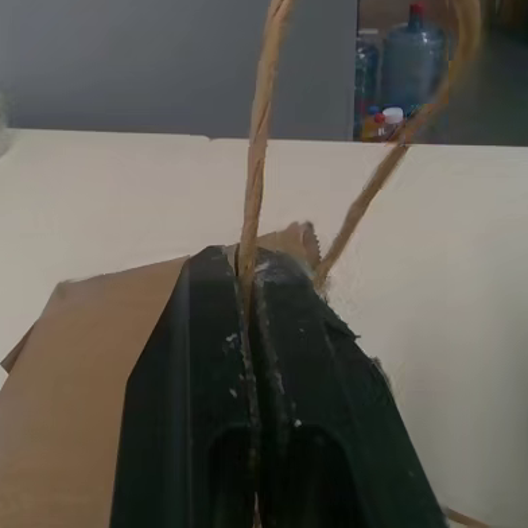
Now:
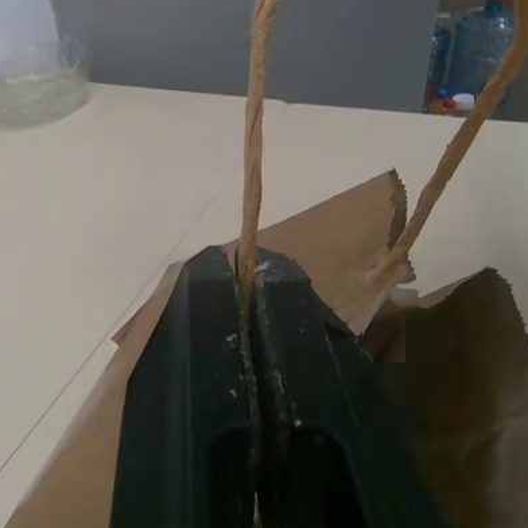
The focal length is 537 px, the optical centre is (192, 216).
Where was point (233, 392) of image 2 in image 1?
on the gripper
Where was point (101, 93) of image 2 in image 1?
[24, 139]
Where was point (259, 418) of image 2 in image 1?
on the gripper
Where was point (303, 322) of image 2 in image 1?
on the gripper
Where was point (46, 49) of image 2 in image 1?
out of view
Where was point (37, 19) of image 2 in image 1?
out of view
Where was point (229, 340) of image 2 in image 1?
on the gripper
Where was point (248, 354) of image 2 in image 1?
on the gripper
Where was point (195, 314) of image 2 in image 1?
on the gripper
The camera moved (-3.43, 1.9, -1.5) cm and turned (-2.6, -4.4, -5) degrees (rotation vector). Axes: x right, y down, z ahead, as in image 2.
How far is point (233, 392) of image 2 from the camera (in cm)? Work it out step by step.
Same point in image 1: it moves with the camera, so can't triangulate
Depth ≈ 6.0 cm
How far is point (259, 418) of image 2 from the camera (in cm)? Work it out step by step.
Same point in image 1: it moves with the camera, so can't triangulate
Depth ≈ 6.2 cm
